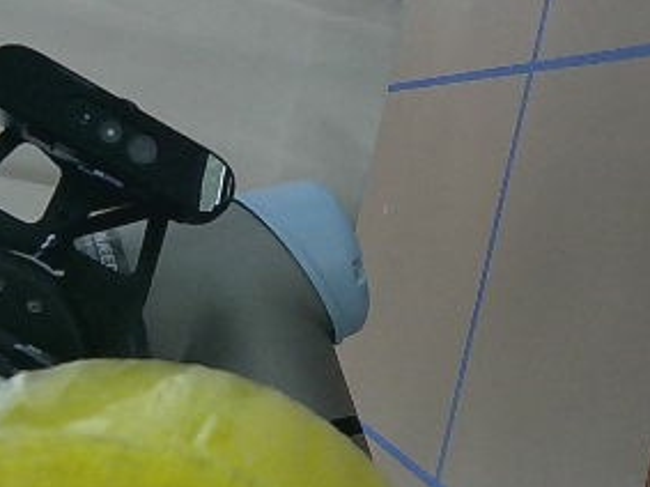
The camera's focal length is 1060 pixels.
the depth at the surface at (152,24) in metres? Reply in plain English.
The depth is 1.805 m.
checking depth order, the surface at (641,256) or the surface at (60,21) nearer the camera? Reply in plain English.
Looks like the surface at (641,256).
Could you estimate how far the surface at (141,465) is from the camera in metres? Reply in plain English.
Estimated at 0.123 m.
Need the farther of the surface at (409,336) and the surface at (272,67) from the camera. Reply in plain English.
The surface at (272,67).
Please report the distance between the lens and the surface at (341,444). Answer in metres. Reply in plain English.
0.150 m or so.
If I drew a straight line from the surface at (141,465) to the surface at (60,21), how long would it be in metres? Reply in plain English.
1.750 m
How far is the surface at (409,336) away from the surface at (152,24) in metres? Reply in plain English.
The distance is about 0.912 m.
